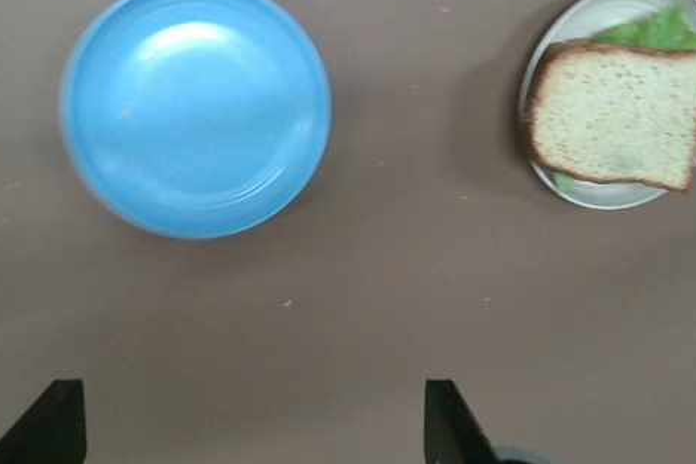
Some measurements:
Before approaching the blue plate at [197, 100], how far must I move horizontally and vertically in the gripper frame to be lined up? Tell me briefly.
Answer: Shift 6.6 cm left and 9.3 cm up.
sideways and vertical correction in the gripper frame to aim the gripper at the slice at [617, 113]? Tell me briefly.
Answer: You'd move 27.1 cm right and 8.3 cm up.
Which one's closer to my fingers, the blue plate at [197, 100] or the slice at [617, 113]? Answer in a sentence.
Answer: Of the blue plate at [197, 100] and the slice at [617, 113], the one with less distance to the fingertips is the blue plate.
